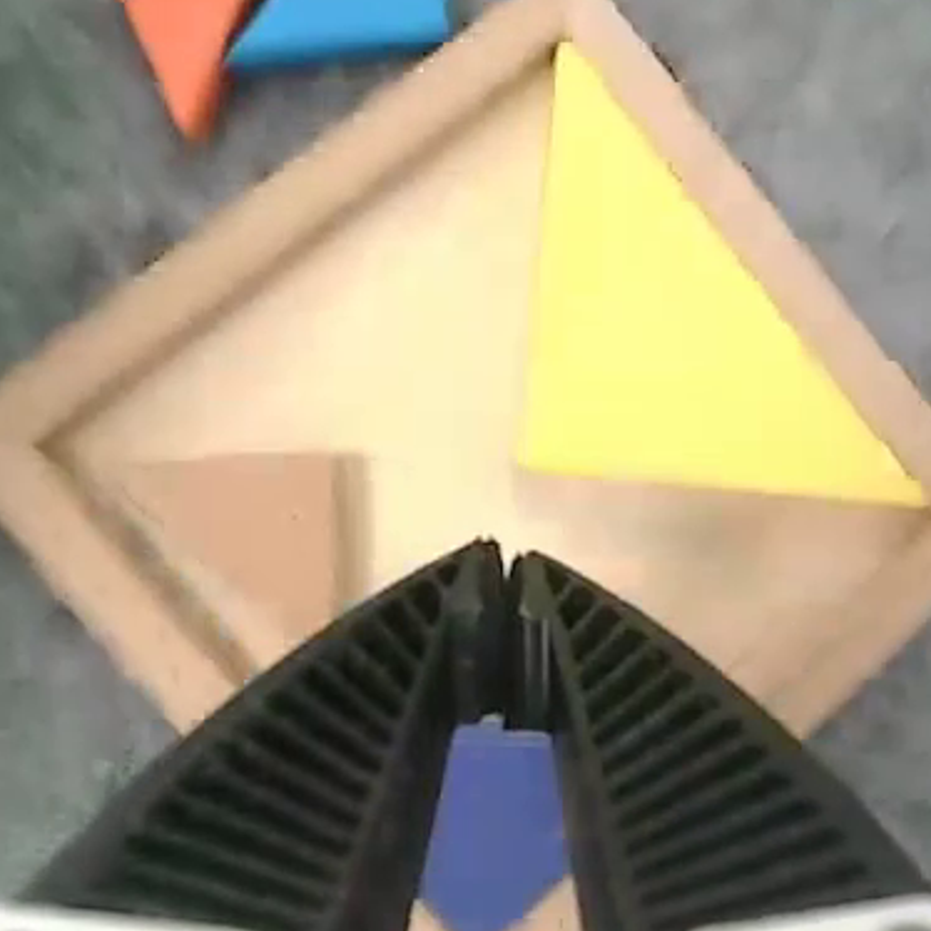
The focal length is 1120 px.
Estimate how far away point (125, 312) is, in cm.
17.6
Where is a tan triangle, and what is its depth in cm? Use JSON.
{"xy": [252, 511], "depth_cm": 18.3}
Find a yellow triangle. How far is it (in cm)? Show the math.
Position in the image: (660, 327)
Opposite edges: (521, 447), (748, 270)
Span in the image = sqrt((748 - 521)**2 + (447 - 270)**2) = 288 px
True span ~ 5.0 cm
Depth = focal length * true span / span in the image = 1120 * 5.0 / 288 = 19.4 cm
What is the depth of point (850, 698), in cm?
20.3
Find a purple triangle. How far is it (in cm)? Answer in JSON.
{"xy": [489, 840], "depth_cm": 18.2}
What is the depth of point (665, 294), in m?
0.190
